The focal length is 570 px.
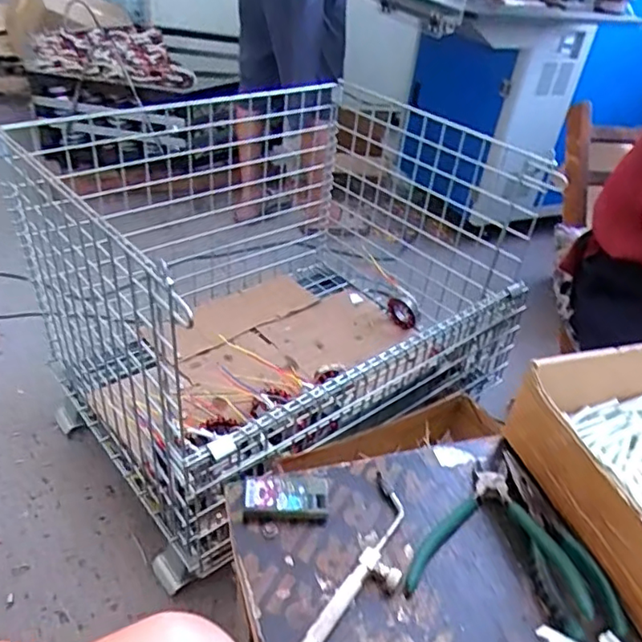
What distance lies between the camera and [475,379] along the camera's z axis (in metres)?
1.214

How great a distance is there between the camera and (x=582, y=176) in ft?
3.717

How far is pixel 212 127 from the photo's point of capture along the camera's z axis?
1.242 metres

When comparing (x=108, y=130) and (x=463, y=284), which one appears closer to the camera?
(x=463, y=284)

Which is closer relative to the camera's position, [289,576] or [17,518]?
[289,576]

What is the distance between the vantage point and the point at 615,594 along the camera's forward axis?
42.0 centimetres

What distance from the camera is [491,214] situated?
1.175m

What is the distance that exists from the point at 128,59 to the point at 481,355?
1.818 metres

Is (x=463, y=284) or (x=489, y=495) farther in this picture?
(x=463, y=284)

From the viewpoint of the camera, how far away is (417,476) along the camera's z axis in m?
0.505

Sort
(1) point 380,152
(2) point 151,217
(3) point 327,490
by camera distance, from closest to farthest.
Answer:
(3) point 327,490
(2) point 151,217
(1) point 380,152

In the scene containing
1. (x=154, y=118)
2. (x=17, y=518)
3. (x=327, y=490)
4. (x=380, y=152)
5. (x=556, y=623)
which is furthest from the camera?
(x=154, y=118)

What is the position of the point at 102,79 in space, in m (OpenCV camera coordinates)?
(-0.786, -0.867, 2.071)

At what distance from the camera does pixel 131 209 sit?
1197 millimetres

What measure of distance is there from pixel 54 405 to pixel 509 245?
3.399ft

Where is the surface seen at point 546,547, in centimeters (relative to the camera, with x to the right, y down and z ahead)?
(17.6, 17.8, 44.9)

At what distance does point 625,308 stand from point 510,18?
874 millimetres

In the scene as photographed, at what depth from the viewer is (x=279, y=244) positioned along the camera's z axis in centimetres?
152.3

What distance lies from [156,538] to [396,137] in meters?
0.998

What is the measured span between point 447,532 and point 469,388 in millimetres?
789

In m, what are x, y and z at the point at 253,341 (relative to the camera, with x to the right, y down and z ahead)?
(-0.156, 0.048, 1.334)

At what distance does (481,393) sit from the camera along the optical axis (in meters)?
1.265

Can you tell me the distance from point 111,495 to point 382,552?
82.7cm
